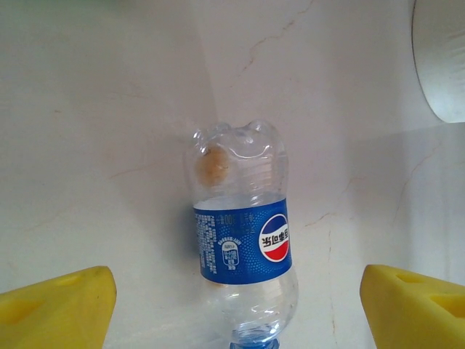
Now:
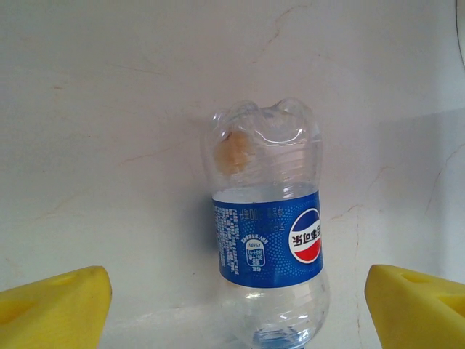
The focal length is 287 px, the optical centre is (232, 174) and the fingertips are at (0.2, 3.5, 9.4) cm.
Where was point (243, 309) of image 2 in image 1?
[220, 304]
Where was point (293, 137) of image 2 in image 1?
[260, 153]
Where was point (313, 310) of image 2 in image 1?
[282, 303]
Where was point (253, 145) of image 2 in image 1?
[227, 160]
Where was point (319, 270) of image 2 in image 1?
[287, 268]
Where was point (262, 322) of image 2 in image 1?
[238, 315]
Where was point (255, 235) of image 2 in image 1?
[230, 237]
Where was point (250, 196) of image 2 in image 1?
[225, 204]
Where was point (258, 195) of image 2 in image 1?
[232, 203]
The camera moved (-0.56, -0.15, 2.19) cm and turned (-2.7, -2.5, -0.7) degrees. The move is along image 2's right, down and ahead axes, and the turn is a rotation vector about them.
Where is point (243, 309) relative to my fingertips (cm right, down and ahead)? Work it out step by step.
Same point in image 1: (220, 304)
Lens distortion: small
Without the rotation = (220, 304) rotated by (2.7, 2.5, 0.7) degrees = (231, 288)
Shift in y = 288 − 309 = -21 px
Pixels from centre = 288 − 174 = 114 px
Depth = (focal length × move down − pixels from centre × move ahead) ÷ shift = (287 × (-0.15) − 114 × 2.19) ÷ (-21) = (-43.05 − 249.66) ÷ (-21) = -292.71 ÷ (-21) = 13.9 cm
Right of the camera = (x − centre x) × depth ÷ focal length = (243 − 232) × 13.9 ÷ 287 = 0.5 cm
Down from the camera = (y − centre y) × depth ÷ focal length = (309 − 174) × 13.9 ÷ 287 = 6.5 cm
Offset = (right, down, depth) − fingertips = (0.5, 6.5, 13.9) − (0.2, 3.5, 9.4) = (0.3, 3.0, 4.5) cm
Would closing now pinch that exact spot? no
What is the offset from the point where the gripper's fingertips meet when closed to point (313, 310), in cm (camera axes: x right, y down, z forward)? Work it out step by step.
Same point in image 1: (282, 303)
Lens distortion: small
Without the rotation = (282, 303) rotated by (2.7, 2.5, 0.7) degrees = (292, 289)
Shift in x = 292 − 313 = -21 px
Pixels from centre = 292 − 232 = 60 px
Depth = (focal length × move right − pixels from centre × move ahead) ÷ shift = (287 × (-0.56) − 60 × 2.19) ÷ (-21) = (-160.72 − 131.4) ÷ (-21) = -292.12 ÷ (-21) = 13.9 cm
Right of the camera = (x − centre x) × depth ÷ focal length = (313 − 232) × 13.9 ÷ 287 = 3.9 cm
Down from the camera = (y − centre y) × depth ÷ focal length = (310 − 174) × 13.9 ÷ 287 = 6.6 cm
Offset = (right, down, depth) − fingertips = (3.9, 6.6, 13.9) − (0.2, 3.5, 9.4) = (3.7, 3.1, 4.5) cm
Would closing now pinch that exact spot? no
